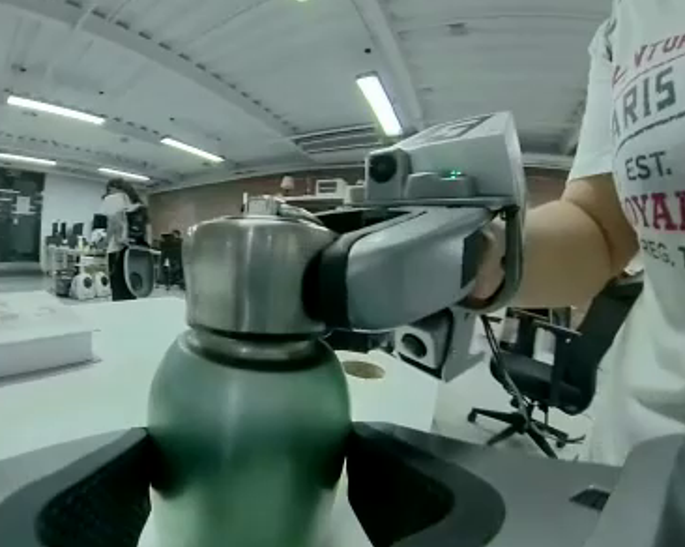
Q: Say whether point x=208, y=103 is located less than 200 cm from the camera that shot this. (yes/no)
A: No.
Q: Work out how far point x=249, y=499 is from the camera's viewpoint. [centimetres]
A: 7.1 cm.
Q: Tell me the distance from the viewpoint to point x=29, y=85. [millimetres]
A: 1660 mm.
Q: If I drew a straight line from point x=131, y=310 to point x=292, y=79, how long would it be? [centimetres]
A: 332.6 cm.
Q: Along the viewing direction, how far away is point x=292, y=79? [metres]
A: 2.866 m.
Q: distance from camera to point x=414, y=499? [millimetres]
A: 74 mm.
